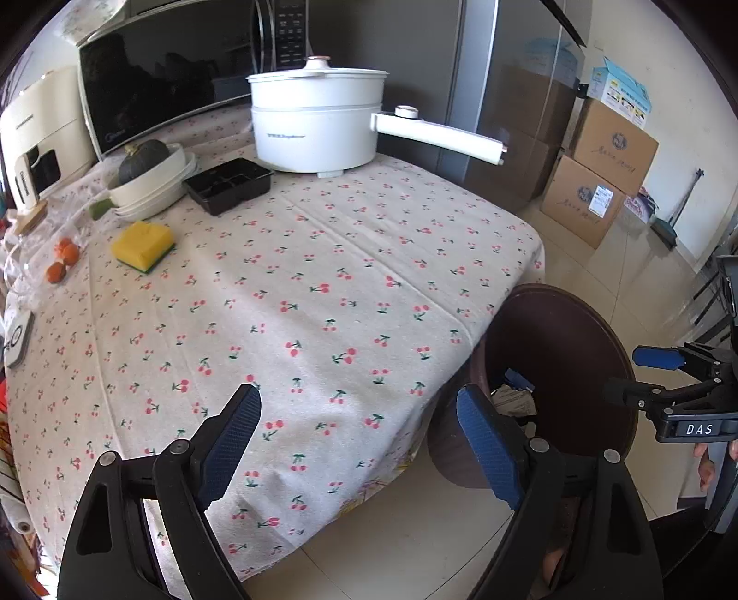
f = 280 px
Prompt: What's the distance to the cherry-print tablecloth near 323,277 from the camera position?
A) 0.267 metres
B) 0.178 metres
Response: A

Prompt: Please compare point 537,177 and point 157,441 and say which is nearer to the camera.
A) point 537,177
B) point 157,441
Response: B

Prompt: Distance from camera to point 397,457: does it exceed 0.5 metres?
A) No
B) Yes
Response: A

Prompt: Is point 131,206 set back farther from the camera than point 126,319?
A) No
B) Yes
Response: B

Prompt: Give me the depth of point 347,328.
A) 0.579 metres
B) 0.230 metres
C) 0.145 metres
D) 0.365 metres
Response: B

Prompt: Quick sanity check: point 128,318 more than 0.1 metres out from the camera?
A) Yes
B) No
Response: A

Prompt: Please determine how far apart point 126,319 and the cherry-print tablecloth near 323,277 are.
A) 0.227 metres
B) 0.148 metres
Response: A

